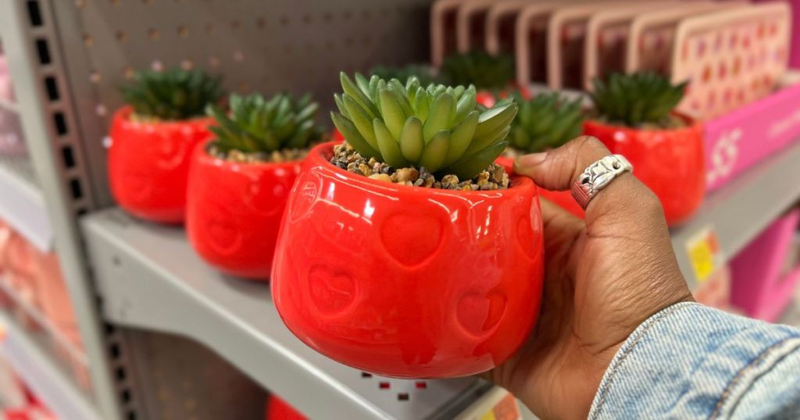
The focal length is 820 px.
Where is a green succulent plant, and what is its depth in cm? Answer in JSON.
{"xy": [423, 124], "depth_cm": 30.0}
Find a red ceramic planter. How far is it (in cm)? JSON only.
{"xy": [408, 272], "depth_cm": 29.1}
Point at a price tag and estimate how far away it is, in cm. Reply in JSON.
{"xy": [704, 254], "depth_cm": 47.8}
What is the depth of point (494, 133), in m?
0.303
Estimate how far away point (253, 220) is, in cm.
39.7
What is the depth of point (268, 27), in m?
0.575
